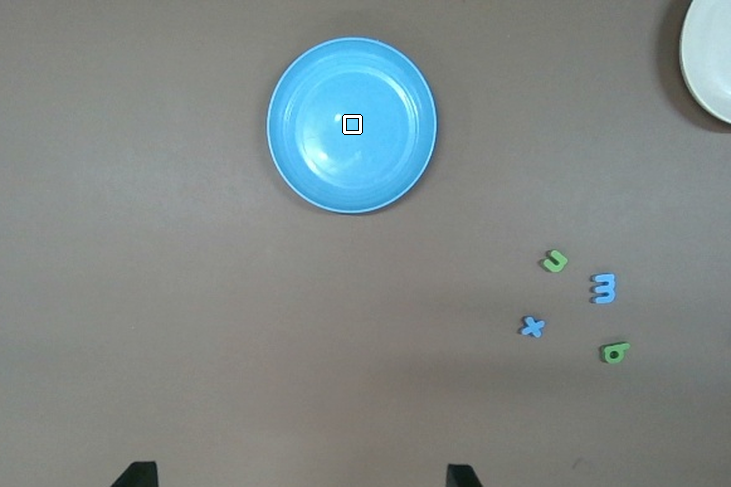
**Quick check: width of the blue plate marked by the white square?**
The physical width of the blue plate marked by the white square comes out to 0.201 m.

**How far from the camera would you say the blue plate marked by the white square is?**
The image puts the blue plate marked by the white square at a depth of 0.591 m.

